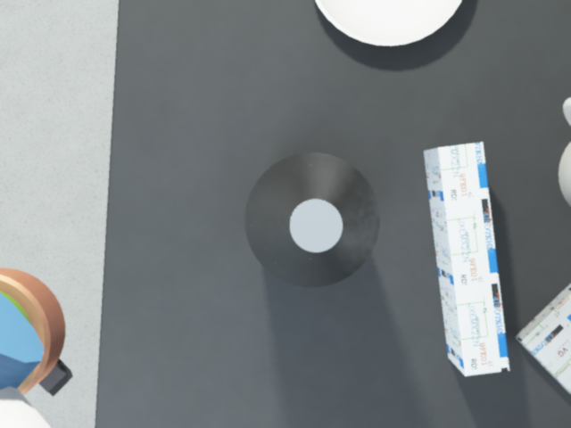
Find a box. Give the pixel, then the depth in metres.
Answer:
[467, 259], 0.782 metres

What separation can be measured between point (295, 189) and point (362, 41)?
27.3 centimetres

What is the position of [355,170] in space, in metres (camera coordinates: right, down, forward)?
(0.045, -0.028, 0.627)

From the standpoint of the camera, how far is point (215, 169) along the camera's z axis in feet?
2.827

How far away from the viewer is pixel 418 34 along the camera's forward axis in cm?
82.7

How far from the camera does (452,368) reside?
868 millimetres

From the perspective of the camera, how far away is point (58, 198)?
1.801m

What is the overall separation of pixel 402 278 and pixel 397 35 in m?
0.214

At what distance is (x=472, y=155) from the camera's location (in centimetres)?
77.9

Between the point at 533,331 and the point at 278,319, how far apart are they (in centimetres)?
22.2

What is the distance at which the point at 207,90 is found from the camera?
2.819ft

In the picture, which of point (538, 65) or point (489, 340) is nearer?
point (489, 340)

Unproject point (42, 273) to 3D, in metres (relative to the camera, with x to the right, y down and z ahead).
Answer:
(-0.452, 0.110, 1.806)

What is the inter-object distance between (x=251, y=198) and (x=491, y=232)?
0.244 meters

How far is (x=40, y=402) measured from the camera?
5.954ft

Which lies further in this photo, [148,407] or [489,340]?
[148,407]

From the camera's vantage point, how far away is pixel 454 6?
32.37 inches

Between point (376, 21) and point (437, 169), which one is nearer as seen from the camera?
point (437, 169)
